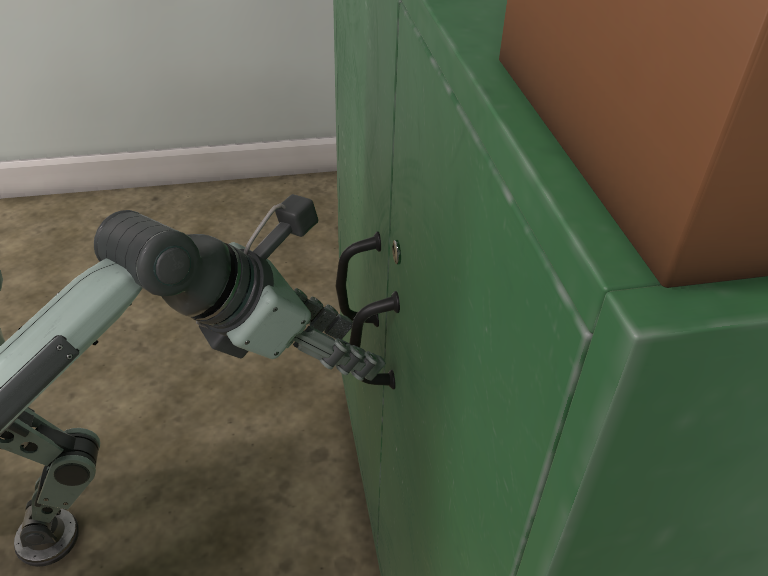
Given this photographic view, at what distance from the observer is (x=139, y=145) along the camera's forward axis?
1803 mm

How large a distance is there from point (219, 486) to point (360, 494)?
24.0cm

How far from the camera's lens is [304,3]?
1646 millimetres

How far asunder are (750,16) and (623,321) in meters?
0.099

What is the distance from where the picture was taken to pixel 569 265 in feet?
0.909

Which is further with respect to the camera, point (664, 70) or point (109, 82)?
point (109, 82)

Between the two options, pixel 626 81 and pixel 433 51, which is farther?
pixel 433 51

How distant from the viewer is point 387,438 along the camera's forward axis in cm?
82.8

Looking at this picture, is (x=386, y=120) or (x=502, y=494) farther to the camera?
(x=386, y=120)

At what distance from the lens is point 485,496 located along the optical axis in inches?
17.09

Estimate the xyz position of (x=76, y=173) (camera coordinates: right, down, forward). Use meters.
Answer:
(-0.782, -0.291, 1.806)

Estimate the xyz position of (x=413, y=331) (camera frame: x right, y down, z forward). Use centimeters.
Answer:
(2.5, 3.7, 60.3)

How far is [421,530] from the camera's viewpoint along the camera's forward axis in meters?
0.669

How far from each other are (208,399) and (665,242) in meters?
1.204

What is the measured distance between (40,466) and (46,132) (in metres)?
0.885

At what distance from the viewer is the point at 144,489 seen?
3.937 ft

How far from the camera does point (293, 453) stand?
1.261 m

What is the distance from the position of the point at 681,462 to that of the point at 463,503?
224 mm

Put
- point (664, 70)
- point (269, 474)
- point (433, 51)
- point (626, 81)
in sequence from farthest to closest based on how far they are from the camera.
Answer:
point (269, 474) > point (433, 51) > point (626, 81) > point (664, 70)

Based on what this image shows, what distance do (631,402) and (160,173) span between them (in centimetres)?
176.3

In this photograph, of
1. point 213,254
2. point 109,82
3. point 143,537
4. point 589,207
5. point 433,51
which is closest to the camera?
point 589,207

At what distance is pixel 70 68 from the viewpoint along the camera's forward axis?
1.643 meters

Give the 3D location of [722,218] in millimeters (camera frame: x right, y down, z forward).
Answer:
(111, -23, 233)
